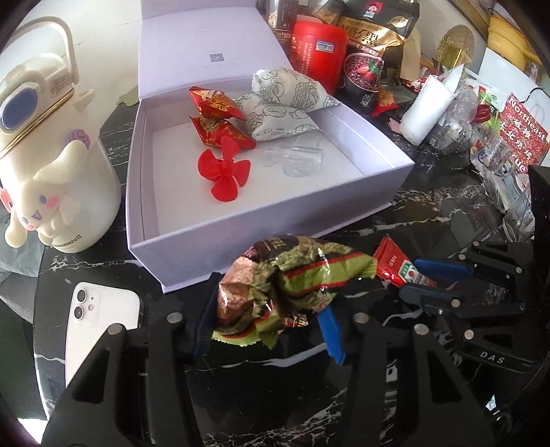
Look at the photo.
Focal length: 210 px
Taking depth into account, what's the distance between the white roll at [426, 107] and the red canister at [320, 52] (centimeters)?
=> 20.2 cm
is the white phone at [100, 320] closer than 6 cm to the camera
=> no
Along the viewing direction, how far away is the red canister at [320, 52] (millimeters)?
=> 263 mm
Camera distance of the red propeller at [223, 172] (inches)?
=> 6.5 in
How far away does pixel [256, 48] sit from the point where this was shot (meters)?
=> 0.246 m
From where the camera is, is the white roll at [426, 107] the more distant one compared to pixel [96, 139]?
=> yes
